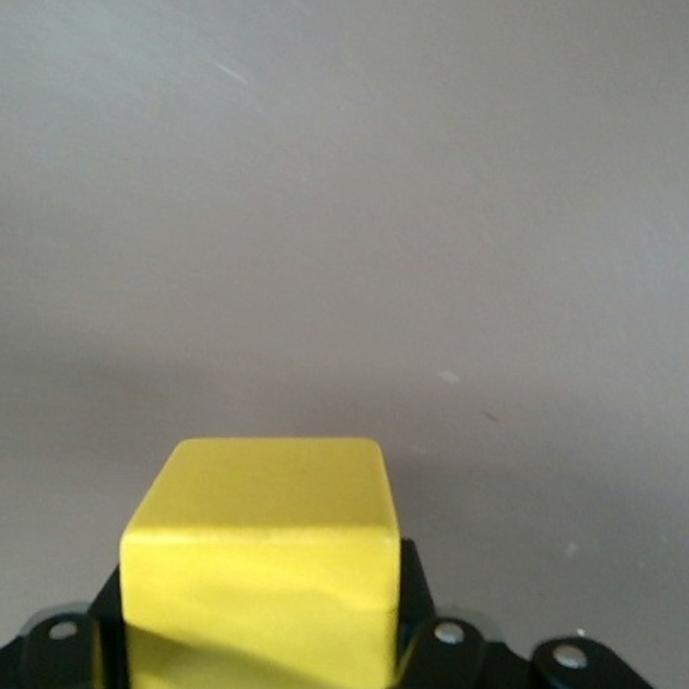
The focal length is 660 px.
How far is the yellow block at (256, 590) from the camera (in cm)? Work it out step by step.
True size ≈ 4.9 cm
Endpoints: (122, 590), (397, 590)
Size in the image = 397 - 122 = 275 px
Depth = focal length · true size / size in the image = 660 · 4.9 / 275 = 11.8 cm
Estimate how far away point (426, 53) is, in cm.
24.0
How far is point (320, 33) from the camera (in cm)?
24.1
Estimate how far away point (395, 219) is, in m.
0.249
